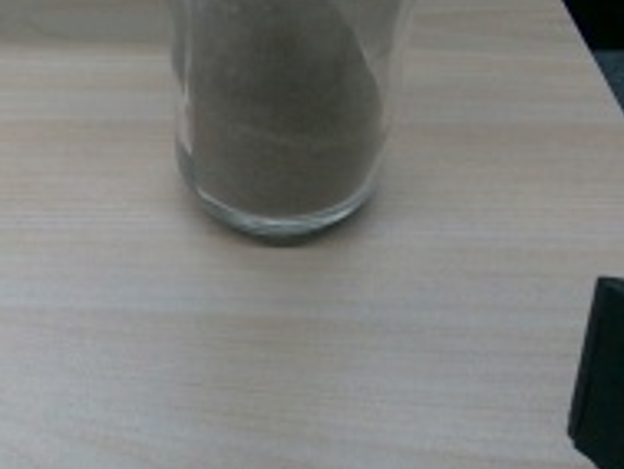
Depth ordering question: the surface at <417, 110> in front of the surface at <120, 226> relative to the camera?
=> no
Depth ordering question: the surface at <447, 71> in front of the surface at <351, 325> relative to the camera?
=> no
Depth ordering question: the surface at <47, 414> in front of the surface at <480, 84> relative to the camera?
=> yes
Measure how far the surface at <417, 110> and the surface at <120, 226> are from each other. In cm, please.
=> 9.8
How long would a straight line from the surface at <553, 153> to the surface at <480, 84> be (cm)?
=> 3.6
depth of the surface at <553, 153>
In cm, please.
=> 21.8
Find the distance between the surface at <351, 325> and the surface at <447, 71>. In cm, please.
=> 11.0
